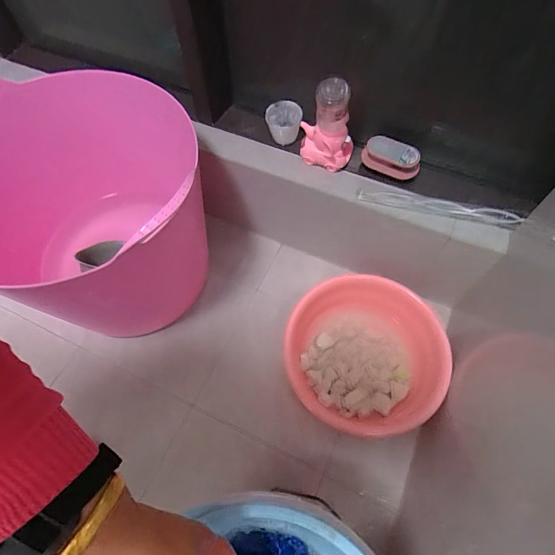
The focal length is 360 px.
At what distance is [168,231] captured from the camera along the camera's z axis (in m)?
0.870

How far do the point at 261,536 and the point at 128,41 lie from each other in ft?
3.871

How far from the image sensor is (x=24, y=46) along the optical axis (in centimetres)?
98.6

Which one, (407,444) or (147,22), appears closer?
(407,444)

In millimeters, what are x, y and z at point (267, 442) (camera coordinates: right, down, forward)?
(-20, 338, 746)

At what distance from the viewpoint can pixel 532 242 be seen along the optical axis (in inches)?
28.10

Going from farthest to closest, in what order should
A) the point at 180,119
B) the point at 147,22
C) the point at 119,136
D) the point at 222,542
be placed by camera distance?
the point at 147,22 > the point at 119,136 > the point at 180,119 > the point at 222,542

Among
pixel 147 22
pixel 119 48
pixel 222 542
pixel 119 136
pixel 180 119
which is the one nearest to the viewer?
pixel 222 542

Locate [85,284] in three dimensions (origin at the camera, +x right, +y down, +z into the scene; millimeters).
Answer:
(-470, 18, 891)

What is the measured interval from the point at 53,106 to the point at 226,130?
0.365 m

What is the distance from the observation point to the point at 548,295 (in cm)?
77.6

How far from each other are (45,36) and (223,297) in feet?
2.882

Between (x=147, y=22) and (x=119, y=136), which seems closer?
(x=119, y=136)

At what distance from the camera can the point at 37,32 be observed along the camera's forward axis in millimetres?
988

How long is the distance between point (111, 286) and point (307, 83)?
2.254ft

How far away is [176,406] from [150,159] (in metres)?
0.538

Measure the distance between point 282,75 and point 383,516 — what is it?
37.70 inches

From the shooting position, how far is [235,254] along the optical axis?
951 mm

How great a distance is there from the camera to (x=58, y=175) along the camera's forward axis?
0.854 m

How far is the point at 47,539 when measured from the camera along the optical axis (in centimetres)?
23.2

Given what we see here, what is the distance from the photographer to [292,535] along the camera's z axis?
404 mm

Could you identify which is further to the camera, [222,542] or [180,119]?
[180,119]

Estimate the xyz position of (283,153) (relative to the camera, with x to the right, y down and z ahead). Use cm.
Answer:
(1.4, -26.9, 79.3)
